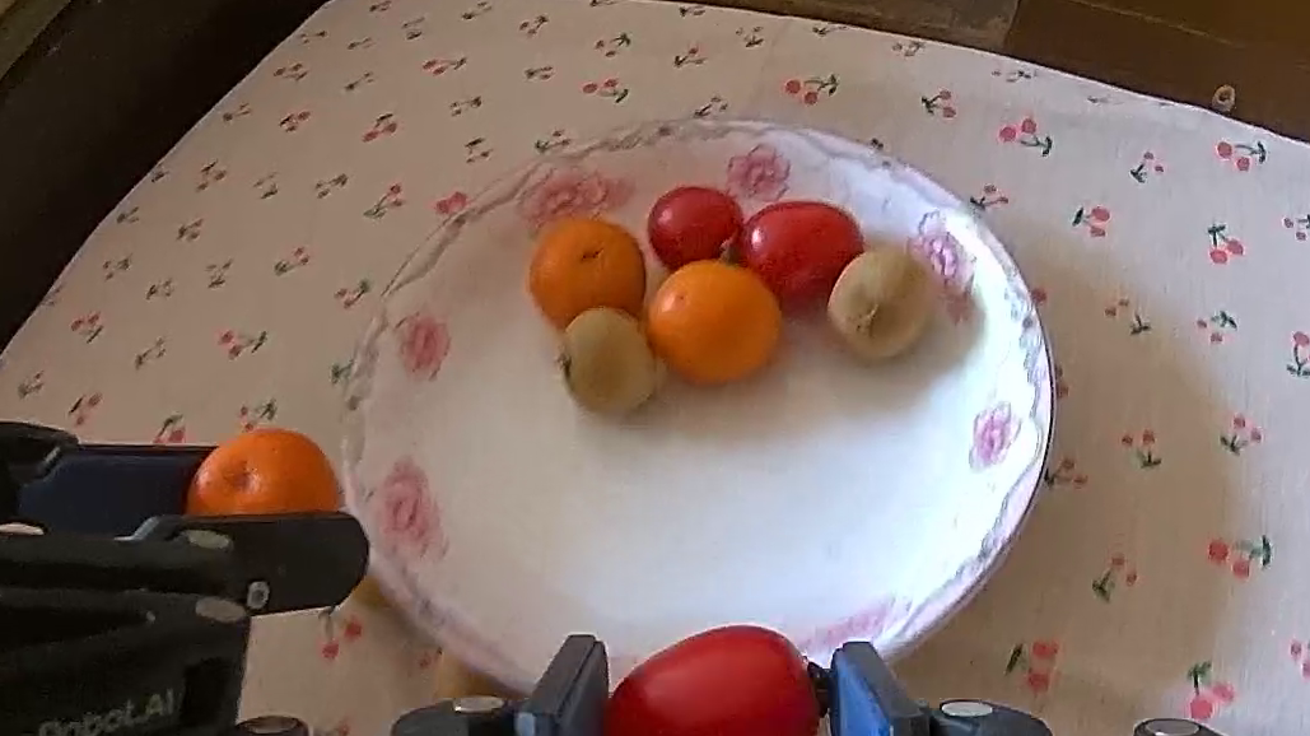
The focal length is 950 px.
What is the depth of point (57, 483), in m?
0.149
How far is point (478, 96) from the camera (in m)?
0.359
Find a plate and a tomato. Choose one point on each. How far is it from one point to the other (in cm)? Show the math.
Plate: at (707, 552), depth ≈ 24.2 cm
Tomato: at (713, 711), depth ≈ 13.3 cm
Offset across the image ≈ 1.1 cm
Depth offset = 24.2 - 13.3 = 10.9 cm
Straight-line distance = sqrt(offset across the image^2 + depth offset^2) = sqrt(1.1^2 + 10.9^2) = 11.0 cm
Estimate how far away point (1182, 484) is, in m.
0.241
